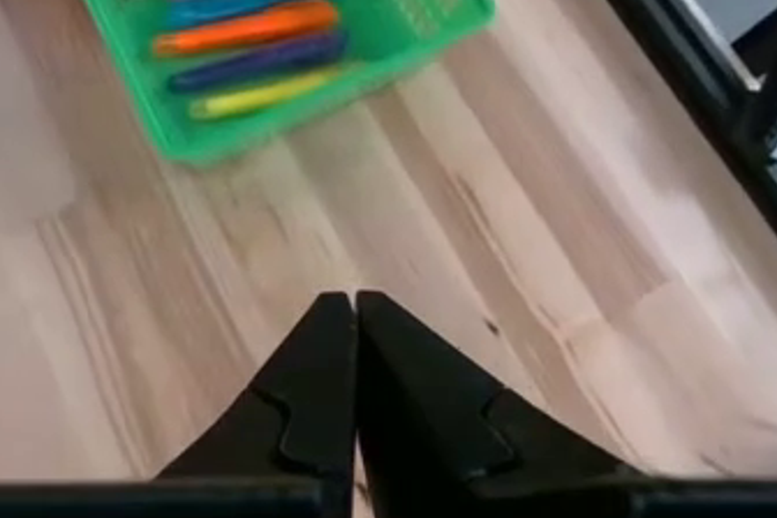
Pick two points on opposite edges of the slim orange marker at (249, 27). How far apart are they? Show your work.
Physical span ≈ 8.8 cm
Opposite edges: (153, 47), (336, 10)
Span in pixels = √((336 − 153)² + (47 − 10)²) = 187 px
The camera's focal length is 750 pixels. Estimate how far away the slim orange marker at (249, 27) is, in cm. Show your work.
Distance = focal length × physical span / span in pixels = 750 × 8.8 / 187 = 35.3 cm
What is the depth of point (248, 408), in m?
0.070
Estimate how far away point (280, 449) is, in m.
0.062
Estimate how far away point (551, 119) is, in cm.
36.2
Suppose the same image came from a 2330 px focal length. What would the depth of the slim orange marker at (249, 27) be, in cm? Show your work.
Distance = focal length × physical span / span in pixels = 2330 × 8.8 / 187 = 109.6 cm
